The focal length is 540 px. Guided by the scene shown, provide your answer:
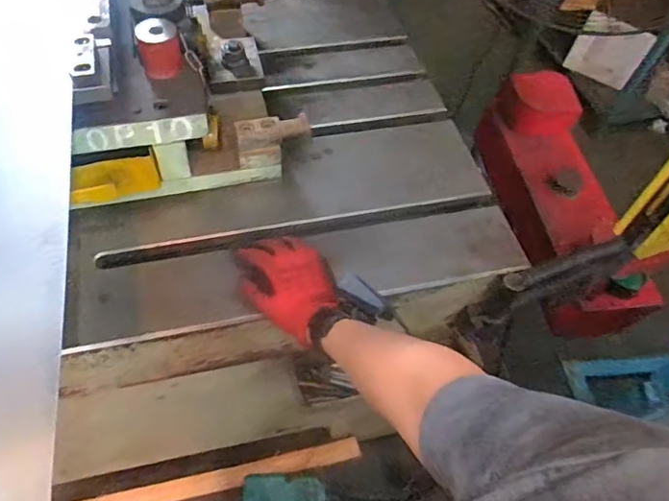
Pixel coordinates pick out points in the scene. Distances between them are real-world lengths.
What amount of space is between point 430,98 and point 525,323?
0.45 meters

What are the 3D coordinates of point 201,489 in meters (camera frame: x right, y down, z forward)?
(-0.308, 0.551, 1.259)

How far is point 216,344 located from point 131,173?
0.792 ft

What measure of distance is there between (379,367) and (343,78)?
579mm

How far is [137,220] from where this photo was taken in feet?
2.34

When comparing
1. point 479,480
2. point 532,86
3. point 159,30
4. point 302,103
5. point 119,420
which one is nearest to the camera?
point 479,480

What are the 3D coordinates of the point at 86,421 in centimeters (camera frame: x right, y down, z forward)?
(-53.0, 36.7, 114.8)

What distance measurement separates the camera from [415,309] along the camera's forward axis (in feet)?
2.63

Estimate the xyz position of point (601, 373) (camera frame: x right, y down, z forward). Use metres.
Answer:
(0.438, 0.203, 0.927)

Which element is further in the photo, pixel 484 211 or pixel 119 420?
pixel 119 420

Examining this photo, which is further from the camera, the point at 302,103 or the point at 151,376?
the point at 302,103

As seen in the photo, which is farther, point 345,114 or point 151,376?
point 345,114

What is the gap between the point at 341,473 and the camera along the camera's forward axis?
1364 mm

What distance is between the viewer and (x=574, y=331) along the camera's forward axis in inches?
43.46

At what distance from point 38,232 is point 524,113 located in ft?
3.87

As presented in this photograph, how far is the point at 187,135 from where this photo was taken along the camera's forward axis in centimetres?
65.5

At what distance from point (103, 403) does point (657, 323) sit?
1129mm

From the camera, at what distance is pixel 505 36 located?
1.87m

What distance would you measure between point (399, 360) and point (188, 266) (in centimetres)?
31.3

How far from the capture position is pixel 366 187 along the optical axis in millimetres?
843

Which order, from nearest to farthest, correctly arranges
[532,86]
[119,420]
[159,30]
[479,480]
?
1. [479,480]
2. [159,30]
3. [119,420]
4. [532,86]

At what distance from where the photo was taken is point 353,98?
0.91m

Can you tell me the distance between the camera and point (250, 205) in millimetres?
777
